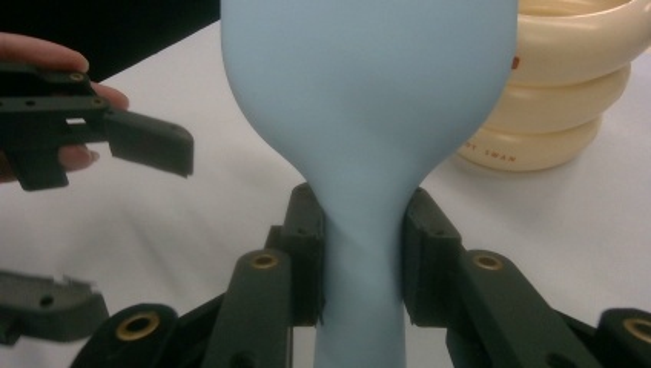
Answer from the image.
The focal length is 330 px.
Input: the camera and the surface at (356,95) less than 6 cm apart?
Output: Nope.
Input: Kindly provide the distance between the surface at (356,95) and the surface at (515,103). Use cm. Leave out the unit.
Output: 14.6
Input: How far is the surface at (134,115) from where the picture was taken, in cm? Leave out the unit.
Output: 15.2
Input: What's the camera's distance to the surface at (266,39), in cm? Leave out the unit.
Output: 7.4
Input: How far away does the surface at (515,103) sit from the point where this was shot, in cm? Leave out the unit.
Output: 18.2
Input: Are the camera and the surface at (548,75) separated by more than 30 cm?
Output: Nope.
Input: Find the distance between the surface at (246,177) and the camera. Use cm. Leave out the unit.
Output: 26.0
Input: Along the viewing direction, how far away is the surface at (208,65), in cm? Leave out the unit.
Output: 38.3
